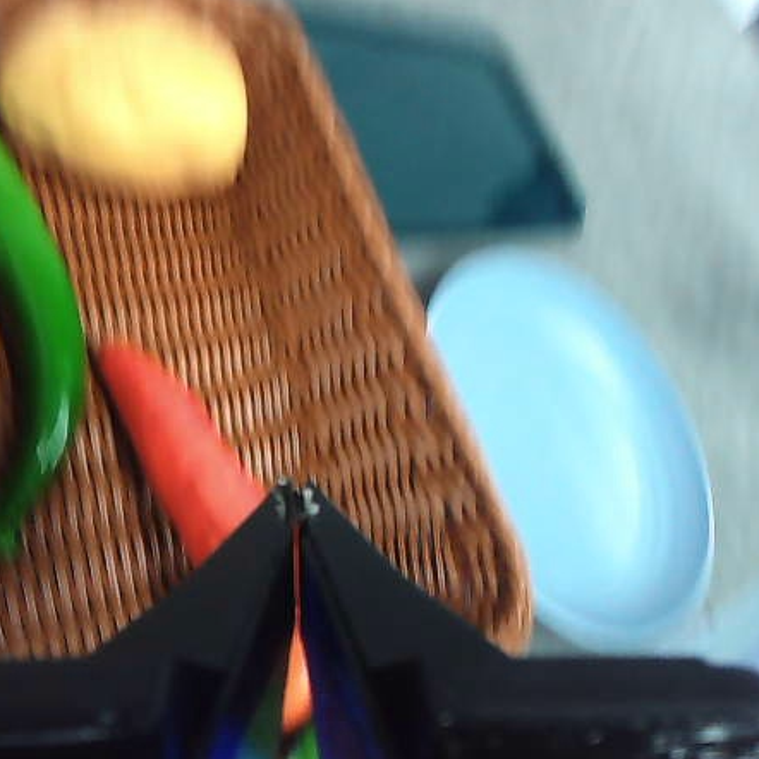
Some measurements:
To set a sponge in the same half of the image as the carrot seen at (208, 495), should the robot put it in the left or right half?
=> left
If someone viewed this photo upside down, would the yellow-brown potato look lower than the carrot to them?
=> yes
